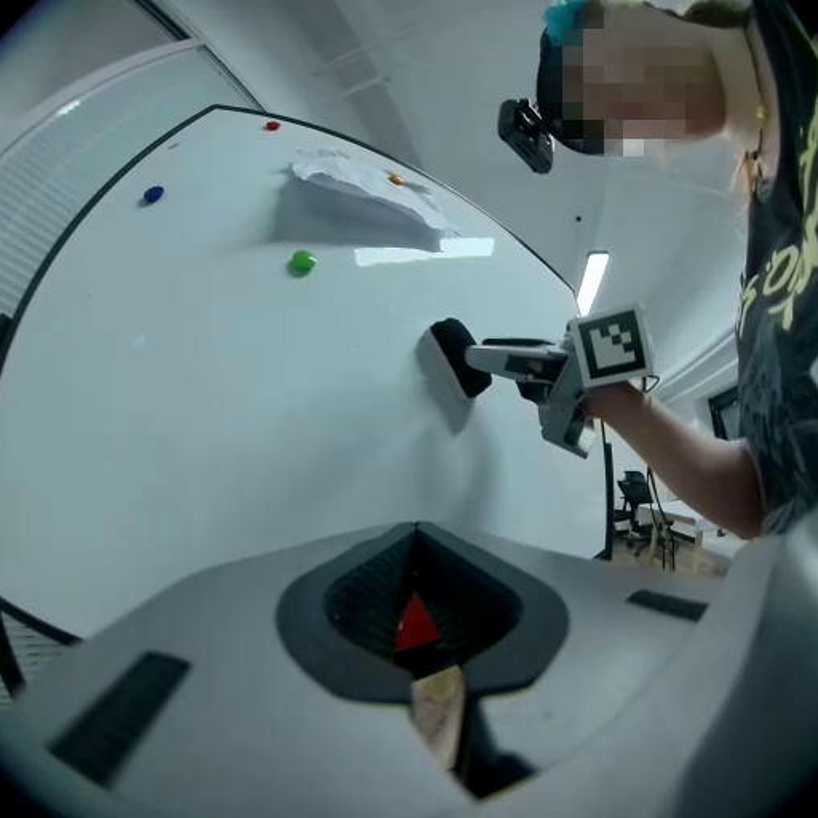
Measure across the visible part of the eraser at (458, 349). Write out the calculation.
Real span ≈ 11.0 cm
Opposite edges: (442, 320), (481, 391)
Span in pixels = sqrt((481 - 442)^2 + (391 - 320)^2) = 81 px
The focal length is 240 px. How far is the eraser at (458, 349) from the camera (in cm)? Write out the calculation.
Distance = focal length * real span / span in pixels = 240 * 11.0 / 81 = 32.6 cm
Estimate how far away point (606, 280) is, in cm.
258.2
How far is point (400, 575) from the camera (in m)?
0.089
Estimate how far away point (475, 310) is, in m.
0.401
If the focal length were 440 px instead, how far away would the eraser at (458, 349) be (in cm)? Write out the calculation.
Distance = focal length * real span / span in pixels = 440 * 11.0 / 81 = 59.8 cm
